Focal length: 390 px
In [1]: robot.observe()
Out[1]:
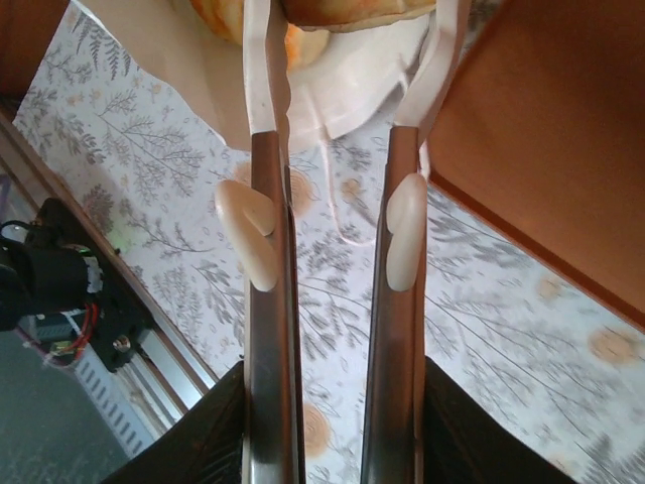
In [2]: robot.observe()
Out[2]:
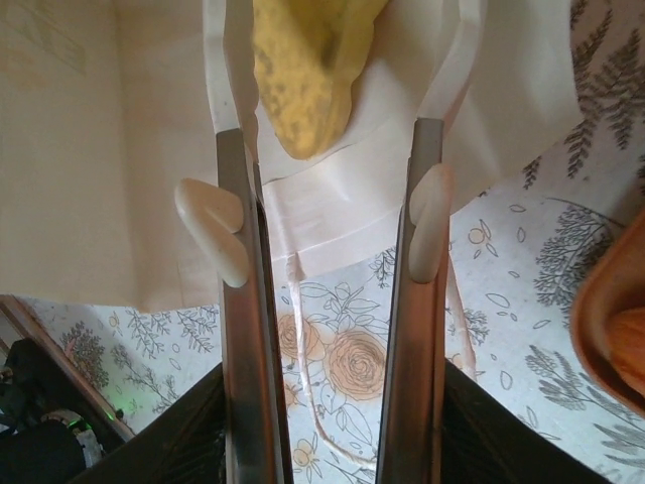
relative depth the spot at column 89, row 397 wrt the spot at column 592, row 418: 13.1cm.
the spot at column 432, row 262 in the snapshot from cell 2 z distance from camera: 7.6cm.
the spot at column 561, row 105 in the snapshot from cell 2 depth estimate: 16.7cm.
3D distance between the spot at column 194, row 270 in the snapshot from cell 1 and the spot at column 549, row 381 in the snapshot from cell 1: 28.2cm.
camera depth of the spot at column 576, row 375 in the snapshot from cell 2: 17.4cm.
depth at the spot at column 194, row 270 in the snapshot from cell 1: 34.8cm.
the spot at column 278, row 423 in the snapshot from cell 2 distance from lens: 7.7cm.
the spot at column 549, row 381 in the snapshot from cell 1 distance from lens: 23.0cm.
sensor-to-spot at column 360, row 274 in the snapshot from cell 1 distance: 28.3cm.
